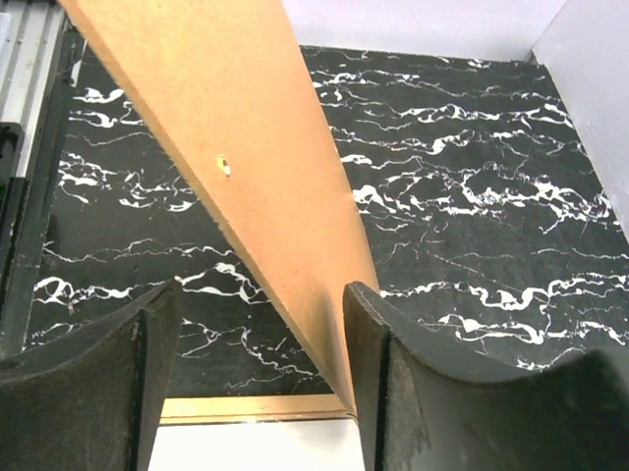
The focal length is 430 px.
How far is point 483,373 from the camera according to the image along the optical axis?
2.61 inches

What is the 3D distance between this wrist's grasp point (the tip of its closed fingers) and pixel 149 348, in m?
0.051

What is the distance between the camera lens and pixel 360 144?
0.558 metres

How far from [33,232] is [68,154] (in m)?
0.100

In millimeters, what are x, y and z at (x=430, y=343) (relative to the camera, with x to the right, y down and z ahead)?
(24, 22, 89)

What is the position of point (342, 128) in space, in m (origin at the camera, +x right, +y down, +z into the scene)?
(0.036, -0.141, 0.564)

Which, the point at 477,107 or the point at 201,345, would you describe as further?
the point at 477,107

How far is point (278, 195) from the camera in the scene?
0.129 m

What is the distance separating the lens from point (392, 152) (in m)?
0.563

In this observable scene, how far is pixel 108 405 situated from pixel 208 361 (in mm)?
334

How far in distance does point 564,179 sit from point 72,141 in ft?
2.083

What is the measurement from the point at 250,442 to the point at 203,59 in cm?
35.0

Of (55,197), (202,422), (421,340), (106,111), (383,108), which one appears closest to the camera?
(421,340)

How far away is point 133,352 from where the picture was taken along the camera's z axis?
0.092 metres

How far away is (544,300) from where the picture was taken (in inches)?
19.99

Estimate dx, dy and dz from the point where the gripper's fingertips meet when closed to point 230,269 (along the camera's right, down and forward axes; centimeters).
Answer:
(-7.0, 1.6, 29.4)

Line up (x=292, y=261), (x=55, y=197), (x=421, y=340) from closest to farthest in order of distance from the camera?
(x=421, y=340), (x=292, y=261), (x=55, y=197)

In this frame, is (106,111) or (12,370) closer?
(12,370)

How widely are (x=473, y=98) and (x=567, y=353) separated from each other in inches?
14.59

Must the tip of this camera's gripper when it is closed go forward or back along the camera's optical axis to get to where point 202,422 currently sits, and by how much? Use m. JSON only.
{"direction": "forward", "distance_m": 0.215}

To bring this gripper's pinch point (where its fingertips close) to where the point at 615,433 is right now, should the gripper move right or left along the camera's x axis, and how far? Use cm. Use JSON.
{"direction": "right", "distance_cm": 4.2}

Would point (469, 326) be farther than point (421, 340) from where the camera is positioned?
Yes

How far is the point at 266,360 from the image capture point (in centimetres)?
40.8

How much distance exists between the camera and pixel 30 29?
1.758ft

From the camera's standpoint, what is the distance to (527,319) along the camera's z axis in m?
0.491

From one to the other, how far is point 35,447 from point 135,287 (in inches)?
15.05

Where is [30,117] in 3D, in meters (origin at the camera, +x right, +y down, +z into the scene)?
(-0.335, -0.140, 0.477)
